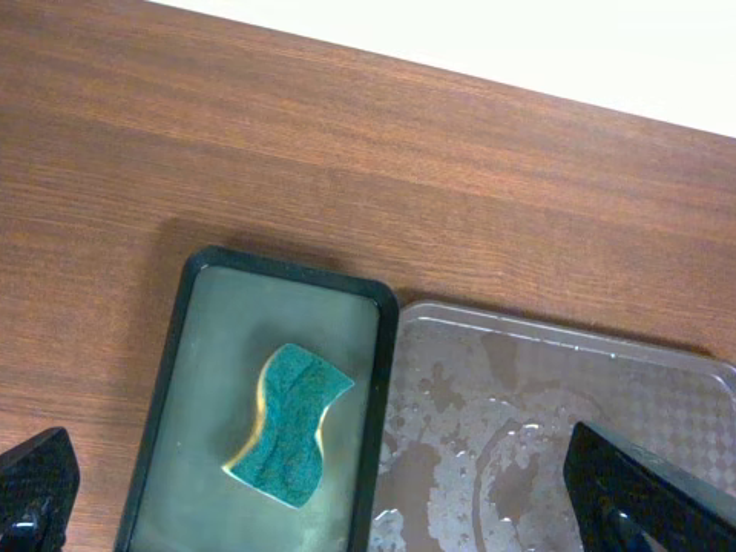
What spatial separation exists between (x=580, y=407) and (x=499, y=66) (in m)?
0.374

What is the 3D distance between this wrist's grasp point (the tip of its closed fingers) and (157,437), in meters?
0.351

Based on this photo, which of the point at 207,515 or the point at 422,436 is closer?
the point at 207,515

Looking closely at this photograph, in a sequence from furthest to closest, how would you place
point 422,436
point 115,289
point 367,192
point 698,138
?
point 698,138, point 367,192, point 422,436, point 115,289

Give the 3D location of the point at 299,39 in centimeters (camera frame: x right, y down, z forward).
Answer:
(-7.5, -25.6, 53.2)

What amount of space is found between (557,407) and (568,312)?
3.96 inches

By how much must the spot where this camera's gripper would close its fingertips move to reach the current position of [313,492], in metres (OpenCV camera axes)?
(-0.034, 0.136, 0.292)

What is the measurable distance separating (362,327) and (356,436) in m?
0.097

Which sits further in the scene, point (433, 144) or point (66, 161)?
point (433, 144)

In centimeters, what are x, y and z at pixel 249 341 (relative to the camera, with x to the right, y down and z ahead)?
(-10.5, 5.7, 43.0)

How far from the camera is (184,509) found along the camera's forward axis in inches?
15.08

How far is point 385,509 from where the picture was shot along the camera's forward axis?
1.412 feet

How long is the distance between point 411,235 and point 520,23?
237 millimetres

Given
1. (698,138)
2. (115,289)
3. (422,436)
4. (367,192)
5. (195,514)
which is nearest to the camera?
(195,514)

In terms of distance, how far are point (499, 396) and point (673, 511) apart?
432 mm

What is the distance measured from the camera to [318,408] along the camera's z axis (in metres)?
0.405

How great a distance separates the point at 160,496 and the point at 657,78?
0.655 metres

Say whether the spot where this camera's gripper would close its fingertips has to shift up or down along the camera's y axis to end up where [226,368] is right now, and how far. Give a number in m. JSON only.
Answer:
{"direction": "down", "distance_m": 0.046}

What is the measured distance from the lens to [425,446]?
454 mm

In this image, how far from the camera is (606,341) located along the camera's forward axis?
526 mm

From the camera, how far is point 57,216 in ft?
1.360

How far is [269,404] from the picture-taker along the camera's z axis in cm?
39.5

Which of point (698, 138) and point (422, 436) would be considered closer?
point (422, 436)

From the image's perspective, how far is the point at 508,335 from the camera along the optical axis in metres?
0.507

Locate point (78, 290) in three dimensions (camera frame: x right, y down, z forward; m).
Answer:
(-0.248, 0.013, 0.404)

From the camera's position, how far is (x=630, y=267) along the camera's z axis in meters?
0.577

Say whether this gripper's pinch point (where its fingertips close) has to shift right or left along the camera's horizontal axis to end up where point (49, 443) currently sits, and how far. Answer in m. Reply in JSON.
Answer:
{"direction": "left", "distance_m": 0.046}
